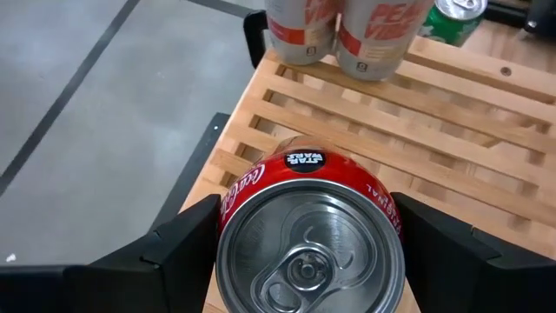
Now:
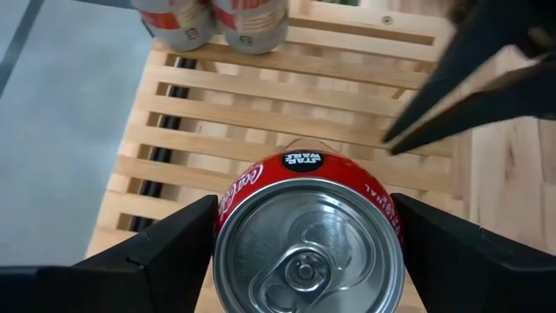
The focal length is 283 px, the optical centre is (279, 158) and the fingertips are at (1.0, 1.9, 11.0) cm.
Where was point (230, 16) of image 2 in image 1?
[357, 43]
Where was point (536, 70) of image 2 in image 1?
out of view
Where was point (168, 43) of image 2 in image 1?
[285, 55]
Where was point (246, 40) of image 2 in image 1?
[362, 66]
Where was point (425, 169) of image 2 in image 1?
[522, 234]
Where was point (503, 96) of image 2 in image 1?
out of view
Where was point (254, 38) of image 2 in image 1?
[370, 66]
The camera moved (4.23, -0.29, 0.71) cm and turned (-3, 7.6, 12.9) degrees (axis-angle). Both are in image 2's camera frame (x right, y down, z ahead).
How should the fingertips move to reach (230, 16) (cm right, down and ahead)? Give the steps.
Match in image 1: (357, 43)
Lens distortion: small
Corrected for the turn = (357, 43) rotated by (3, -7.6, -12.9) degrees = (290, 18)
Parallax in x = 290 − 230 = 60 px
Pixels from centre = 290 − 279 = 11 px
Depth = (focal length × move right − pixels from centre × move ahead) ÷ parallax = (283 × 4.23 − 11 × 0.71) ÷ 60 = (1197.09 − 7.81) ÷ 60 = 1189.28 ÷ 60 = 19.8 cm
Right of the camera = (x − centre x) × depth ÷ focal length = (230 − 279) × 19.8 ÷ 283 = -3.4 cm
Down from the camera = (y − centre y) × depth ÷ focal length = (16 − 158) × 19.8 ÷ 283 = -9.9 cm
From the fingertips = (right, down, depth) − fingertips = (-3.4, -9.9, 19.8) − (1.0, 1.9, 11.0) = (-4.4, -11.8, 8.8) cm
Between the fingers? no
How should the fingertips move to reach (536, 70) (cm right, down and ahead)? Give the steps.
Match in image 1: out of view, so can't triangulate
Estimated depth ≈ 11.4 cm
Right of the camera ≈ 10.5 cm
Down from the camera ≈ -3.6 cm
From the fingertips = (right, down, depth) − fingertips = (10.5, -3.6, 11.4) − (1.0, 1.9, 11.0) = (9.5, -5.5, 0.4) cm
Between the fingers? no
